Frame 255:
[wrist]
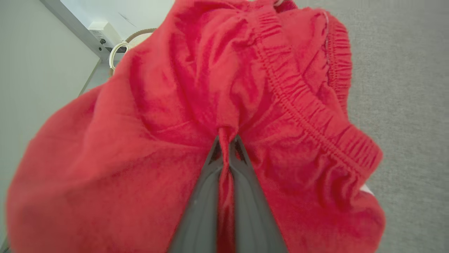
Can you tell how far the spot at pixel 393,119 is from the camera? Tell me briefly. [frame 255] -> Around 0.115 m.
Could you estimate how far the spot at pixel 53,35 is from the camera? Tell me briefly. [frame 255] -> Around 0.497 m.
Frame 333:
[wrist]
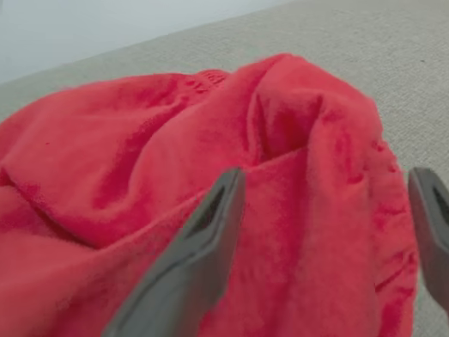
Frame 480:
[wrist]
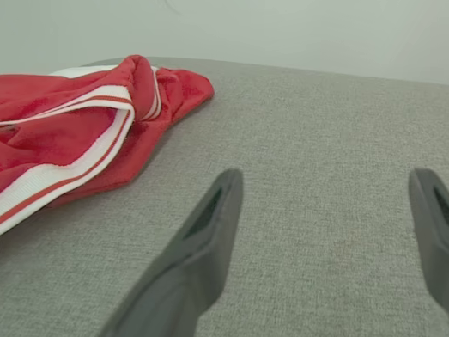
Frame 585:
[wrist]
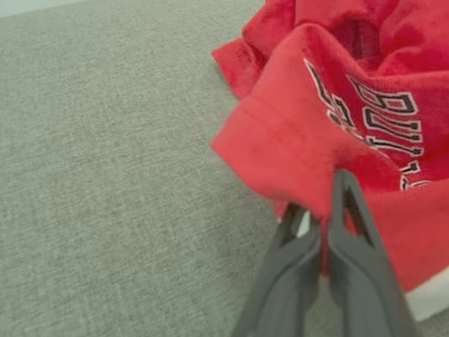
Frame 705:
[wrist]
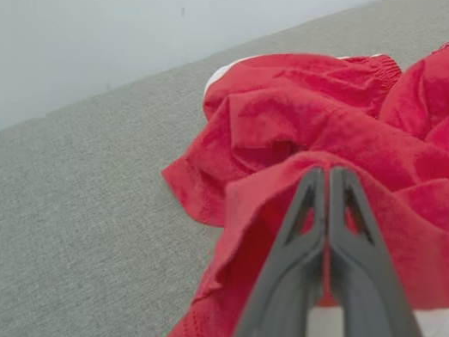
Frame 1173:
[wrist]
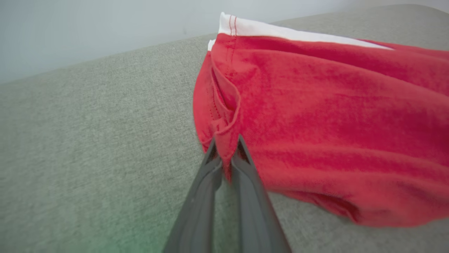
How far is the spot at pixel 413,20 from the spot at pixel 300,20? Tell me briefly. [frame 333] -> Somewhere around 0.121 m.
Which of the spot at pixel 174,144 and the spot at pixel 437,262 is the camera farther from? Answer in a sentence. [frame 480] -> The spot at pixel 174,144 is deeper.
